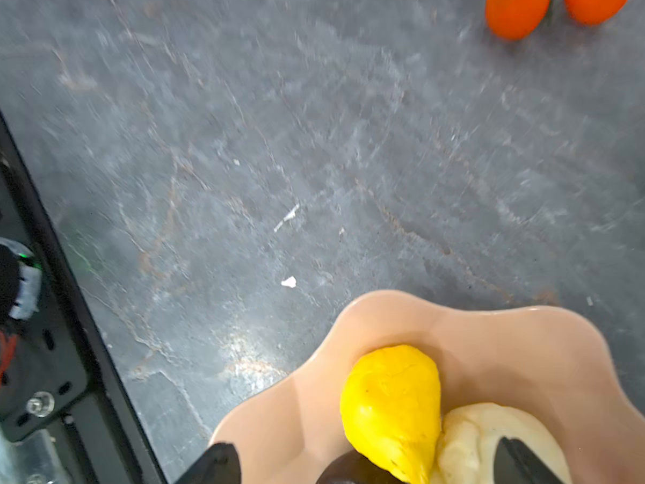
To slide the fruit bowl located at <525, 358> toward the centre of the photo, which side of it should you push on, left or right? right
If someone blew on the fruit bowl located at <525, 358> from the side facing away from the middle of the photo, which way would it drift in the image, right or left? left
